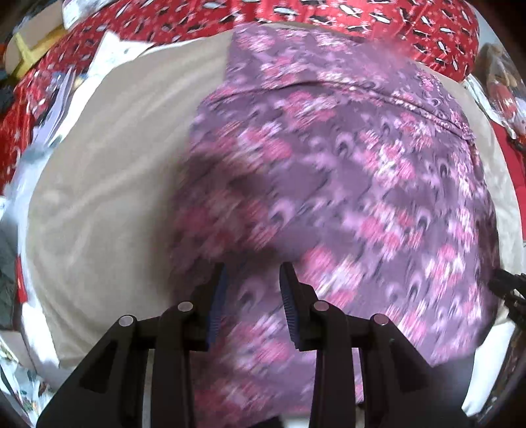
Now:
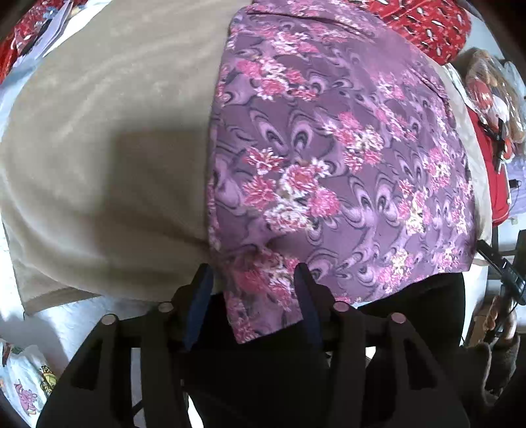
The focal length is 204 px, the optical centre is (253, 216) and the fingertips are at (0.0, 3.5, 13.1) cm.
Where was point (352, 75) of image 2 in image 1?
[336, 178]
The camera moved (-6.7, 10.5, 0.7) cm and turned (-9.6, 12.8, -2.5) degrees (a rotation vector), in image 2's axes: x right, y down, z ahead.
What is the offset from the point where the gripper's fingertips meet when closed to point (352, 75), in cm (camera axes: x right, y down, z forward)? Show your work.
Same point in image 1: (336, 178)
Lens distortion: too large to triangulate
Depth by eye ≈ 18.0 cm
Right of the camera ≈ 12.0 cm
Down from the camera ≈ -17.0 cm
Offset = (right, down, depth) - fingertips = (12.0, -17.0, 18.0) - (0.0, 3.5, 13.1) = (12.0, -20.5, 4.9) cm
Between the fingers? no
